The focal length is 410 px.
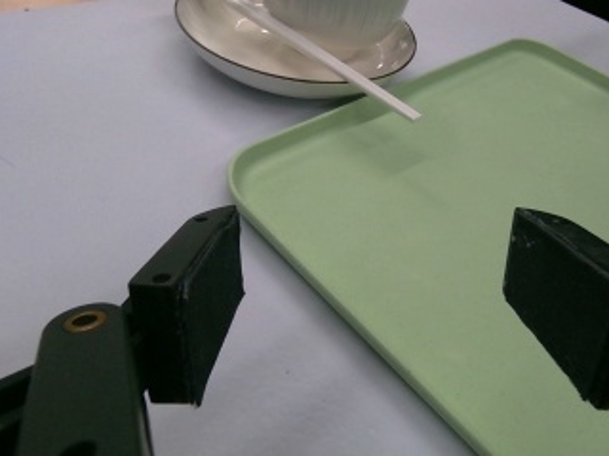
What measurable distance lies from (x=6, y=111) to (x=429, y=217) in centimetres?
25.4

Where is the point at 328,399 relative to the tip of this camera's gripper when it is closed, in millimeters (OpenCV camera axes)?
(-8, 66, 52)

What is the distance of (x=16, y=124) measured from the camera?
0.808 feet

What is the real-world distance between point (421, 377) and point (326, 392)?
0.04 m

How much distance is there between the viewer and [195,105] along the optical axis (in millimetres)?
279

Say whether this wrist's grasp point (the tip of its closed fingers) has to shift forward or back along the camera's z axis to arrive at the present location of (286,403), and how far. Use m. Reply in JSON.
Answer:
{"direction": "forward", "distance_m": 0.049}

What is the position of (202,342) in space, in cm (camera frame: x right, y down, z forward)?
(-1.9, 2.2, 7.9)

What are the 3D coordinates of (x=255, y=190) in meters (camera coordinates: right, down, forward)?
(-0.026, -0.020, 0.229)

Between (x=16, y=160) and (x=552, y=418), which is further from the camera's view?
(x=16, y=160)

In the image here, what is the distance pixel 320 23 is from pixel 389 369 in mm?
223

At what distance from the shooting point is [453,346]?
0.592ft

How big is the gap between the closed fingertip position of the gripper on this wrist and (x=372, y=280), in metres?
0.09

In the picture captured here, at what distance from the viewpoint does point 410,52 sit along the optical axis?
1.003 feet

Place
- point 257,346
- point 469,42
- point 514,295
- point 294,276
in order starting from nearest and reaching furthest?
point 514,295
point 257,346
point 294,276
point 469,42

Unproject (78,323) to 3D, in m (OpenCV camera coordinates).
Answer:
(-0.038, 0.016, 0.072)

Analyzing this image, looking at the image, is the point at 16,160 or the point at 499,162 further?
the point at 499,162

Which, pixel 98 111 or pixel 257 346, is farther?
pixel 98 111

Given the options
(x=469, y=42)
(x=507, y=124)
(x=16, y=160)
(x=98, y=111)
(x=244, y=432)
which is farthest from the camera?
(x=469, y=42)

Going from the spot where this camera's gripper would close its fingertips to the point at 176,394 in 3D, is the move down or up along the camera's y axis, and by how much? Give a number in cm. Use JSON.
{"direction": "down", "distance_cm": 2.8}

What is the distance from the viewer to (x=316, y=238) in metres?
0.21

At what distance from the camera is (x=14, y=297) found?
0.583ft

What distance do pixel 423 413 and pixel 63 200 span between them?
19.6 centimetres

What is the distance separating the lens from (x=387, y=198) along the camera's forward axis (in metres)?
0.24

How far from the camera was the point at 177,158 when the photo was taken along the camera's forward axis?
243 millimetres

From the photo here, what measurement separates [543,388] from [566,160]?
0.628 feet

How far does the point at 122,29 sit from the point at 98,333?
0.33 meters

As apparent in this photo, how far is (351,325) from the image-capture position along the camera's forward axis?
0.18 meters
